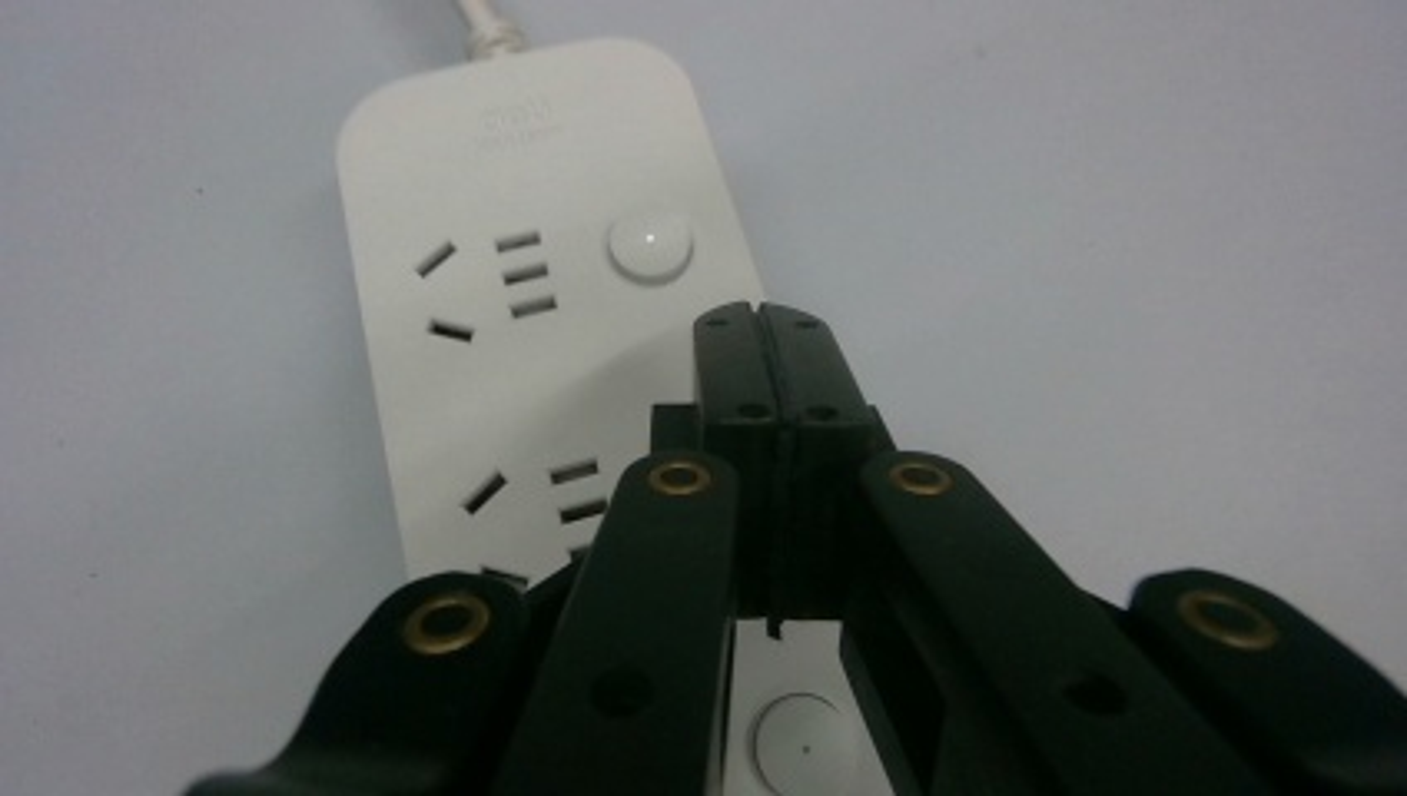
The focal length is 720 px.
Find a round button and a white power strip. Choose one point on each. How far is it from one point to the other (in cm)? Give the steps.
Round button: pixel (652, 240), depth ≈ 12.5 cm
White power strip: pixel (549, 243), depth ≈ 12.5 cm
Offset across the image ≈ 1.8 cm
Depth offset = 12.5 - 12.5 = 0.0 cm
Total distance = √(offset across the image² + depth offset²) = √(1.8² + 0.0²) = 1.8 cm
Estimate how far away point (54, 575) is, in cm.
13.5
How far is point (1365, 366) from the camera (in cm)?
16.1
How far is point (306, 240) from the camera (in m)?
0.16
